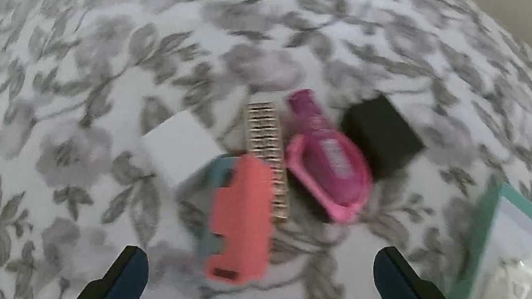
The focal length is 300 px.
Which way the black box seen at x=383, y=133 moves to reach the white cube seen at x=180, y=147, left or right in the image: left.
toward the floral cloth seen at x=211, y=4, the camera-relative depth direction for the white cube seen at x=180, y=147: farther
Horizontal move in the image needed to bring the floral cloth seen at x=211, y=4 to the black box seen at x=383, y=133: right.
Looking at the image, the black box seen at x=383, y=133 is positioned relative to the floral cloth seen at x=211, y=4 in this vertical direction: down.
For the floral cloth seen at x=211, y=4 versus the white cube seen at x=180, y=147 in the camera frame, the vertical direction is up.
